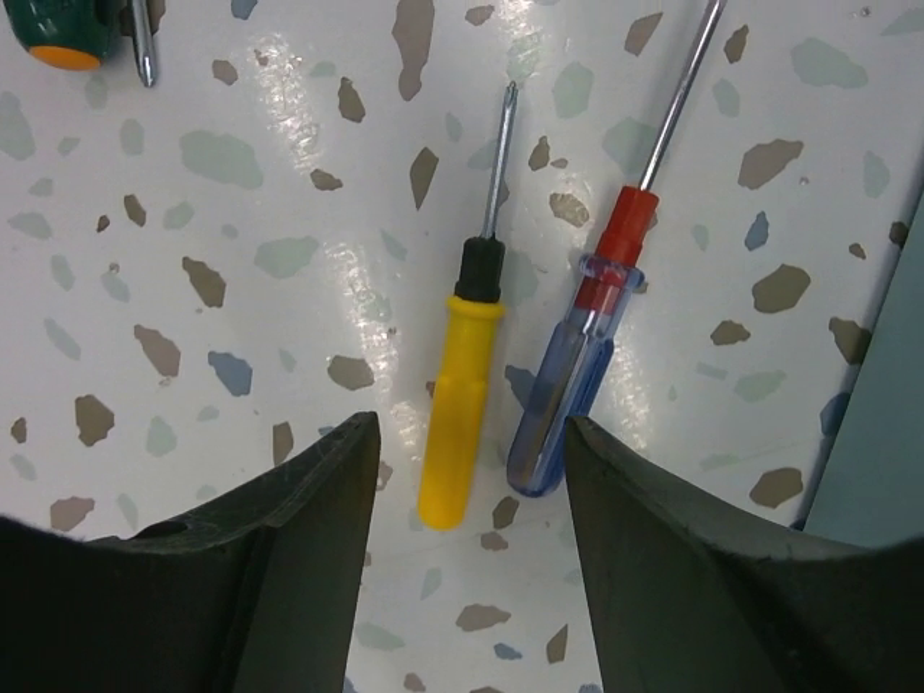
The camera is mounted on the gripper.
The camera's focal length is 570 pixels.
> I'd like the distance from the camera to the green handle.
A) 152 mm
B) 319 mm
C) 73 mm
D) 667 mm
A
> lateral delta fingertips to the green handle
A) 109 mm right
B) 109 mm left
B
